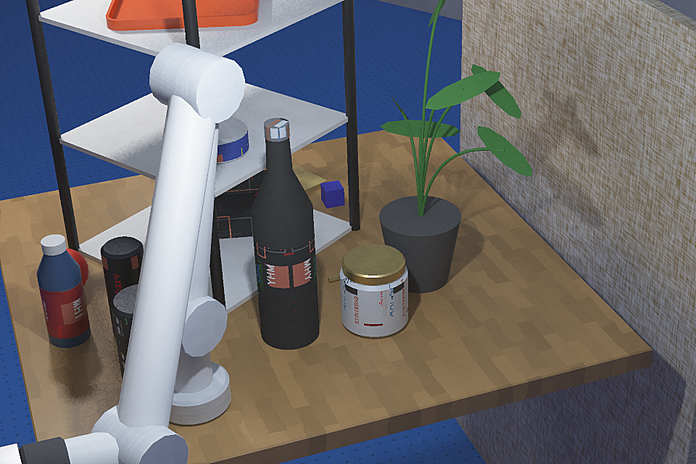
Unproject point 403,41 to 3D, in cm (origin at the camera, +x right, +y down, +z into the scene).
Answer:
(20.0, -68.5, 430.0)

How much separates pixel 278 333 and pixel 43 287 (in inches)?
11.88

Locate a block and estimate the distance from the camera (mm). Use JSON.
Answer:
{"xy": [332, 193], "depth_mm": 1831}

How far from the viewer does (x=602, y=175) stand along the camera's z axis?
5.522ft

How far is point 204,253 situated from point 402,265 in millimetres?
296

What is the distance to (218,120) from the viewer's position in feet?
4.13

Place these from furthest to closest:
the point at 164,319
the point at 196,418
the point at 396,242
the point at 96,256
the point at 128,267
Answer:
the point at 96,256, the point at 396,242, the point at 128,267, the point at 196,418, the point at 164,319

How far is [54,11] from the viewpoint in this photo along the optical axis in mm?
1576

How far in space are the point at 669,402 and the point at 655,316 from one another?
0.393 feet

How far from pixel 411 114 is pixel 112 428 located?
2.67 meters

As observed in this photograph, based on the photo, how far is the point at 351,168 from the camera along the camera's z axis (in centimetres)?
172.5

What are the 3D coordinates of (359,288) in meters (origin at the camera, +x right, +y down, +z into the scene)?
(0.014, 0.071, 1.503)

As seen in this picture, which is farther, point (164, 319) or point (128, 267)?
point (128, 267)

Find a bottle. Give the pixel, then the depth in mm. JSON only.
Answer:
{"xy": [62, 294], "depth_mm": 1502}

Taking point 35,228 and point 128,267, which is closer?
point 128,267

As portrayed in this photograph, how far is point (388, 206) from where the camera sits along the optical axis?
163.4cm

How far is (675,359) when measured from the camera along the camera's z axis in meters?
1.59

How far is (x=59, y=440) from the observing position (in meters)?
1.17

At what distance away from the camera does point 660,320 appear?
161.0 cm
